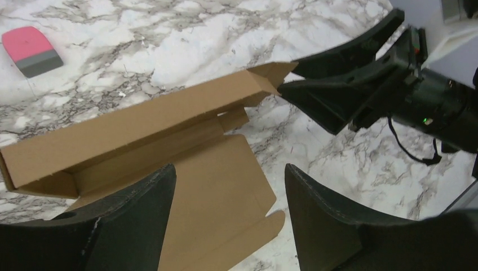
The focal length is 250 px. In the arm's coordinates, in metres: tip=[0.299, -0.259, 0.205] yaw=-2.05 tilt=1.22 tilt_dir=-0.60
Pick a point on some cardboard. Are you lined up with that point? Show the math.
Cardboard: pixel (82, 161)
Where the gripper would land, going straight down: (189, 197)
Gap right in the image ≈ -0.092 m
Gap up in the image ≈ 0.010 m
Image right, in the arm's axes = (cos(yaw), sin(yaw)) = (cos(-2.05), sin(-2.05)) = (-0.461, -0.887)
Image up, in the arm's axes = (-sin(yaw), cos(yaw)) = (0.887, -0.461)
Move = gap right * image right + gap up * image up = -0.092 * (-0.461, -0.887) + 0.010 * (0.887, -0.461) = (0.051, 0.077) m
Target = tip + move = (0.299, -0.259) + (0.051, 0.077) = (0.350, -0.182) m
Distance to move = sqrt(0.051^2 + 0.077^2) = 0.092 m
Lined up (within 0.02 m)? 0.092 >= 0.02, so no
